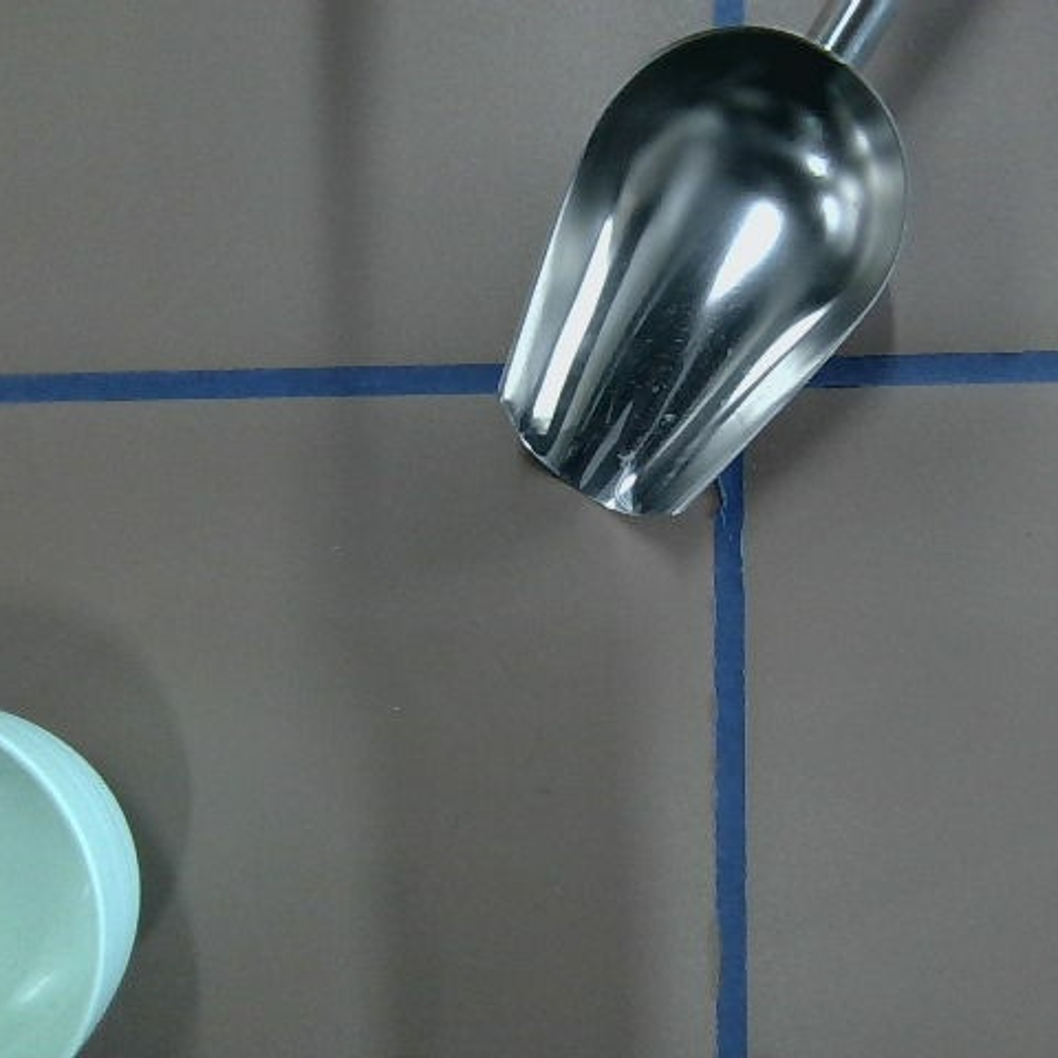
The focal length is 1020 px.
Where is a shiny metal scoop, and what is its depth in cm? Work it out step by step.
Location: (728, 230)
Opposite edges: (570, 191), (873, 299)
Span in pixels = sqrt((873 - 570)^2 + (299 - 191)^2) = 322 px
Real span: about 9.5 cm
Depth = focal length * real span / span in pixels = 1020 * 9.5 / 322 = 30.1 cm
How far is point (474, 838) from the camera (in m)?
0.342
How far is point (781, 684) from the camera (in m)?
0.333
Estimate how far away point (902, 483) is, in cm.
32.8
